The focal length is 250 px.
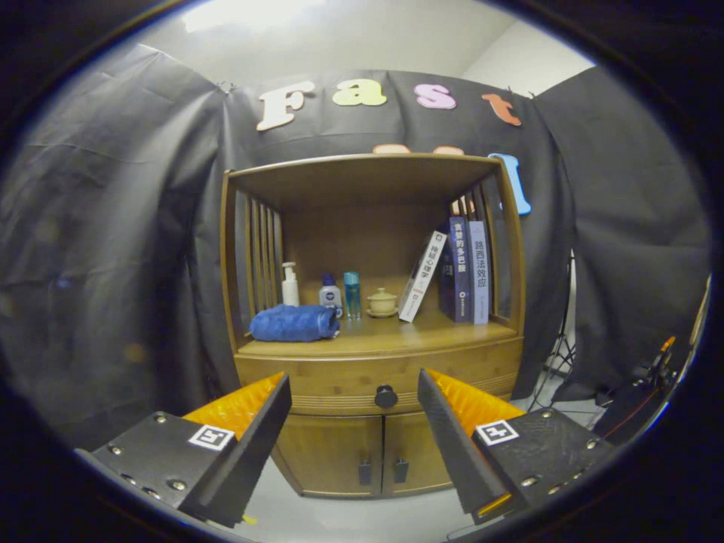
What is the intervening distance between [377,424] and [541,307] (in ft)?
2.83

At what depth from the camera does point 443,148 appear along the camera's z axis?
816mm

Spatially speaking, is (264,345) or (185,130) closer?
(264,345)

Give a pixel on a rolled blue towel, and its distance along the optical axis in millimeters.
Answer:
(293, 322), 452 millimeters

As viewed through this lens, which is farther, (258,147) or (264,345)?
(258,147)

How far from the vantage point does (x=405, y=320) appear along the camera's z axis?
599 millimetres

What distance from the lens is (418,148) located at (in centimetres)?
81.8

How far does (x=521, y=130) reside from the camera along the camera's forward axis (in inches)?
31.99

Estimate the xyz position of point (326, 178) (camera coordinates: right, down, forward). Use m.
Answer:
(-0.074, -0.230, 0.492)

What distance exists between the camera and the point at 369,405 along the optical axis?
0.38 metres

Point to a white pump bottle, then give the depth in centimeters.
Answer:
[290, 286], 63.8 centimeters

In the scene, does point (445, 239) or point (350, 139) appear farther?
point (350, 139)

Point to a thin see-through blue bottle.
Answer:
(351, 293)

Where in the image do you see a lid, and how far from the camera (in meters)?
(381, 295), 0.651 meters

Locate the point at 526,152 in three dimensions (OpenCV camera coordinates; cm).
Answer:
(75.4, -63.2, 81.2)

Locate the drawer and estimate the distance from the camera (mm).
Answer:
(335, 381), 380 mm

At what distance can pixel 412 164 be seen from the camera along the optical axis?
432mm

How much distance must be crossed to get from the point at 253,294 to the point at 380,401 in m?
0.36

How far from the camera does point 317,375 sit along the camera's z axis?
0.38m

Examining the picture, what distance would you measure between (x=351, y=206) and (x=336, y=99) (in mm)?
661

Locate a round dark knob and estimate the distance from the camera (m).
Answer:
(385, 396), 0.344 m

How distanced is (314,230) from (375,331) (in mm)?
413

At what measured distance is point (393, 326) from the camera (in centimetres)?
55.8
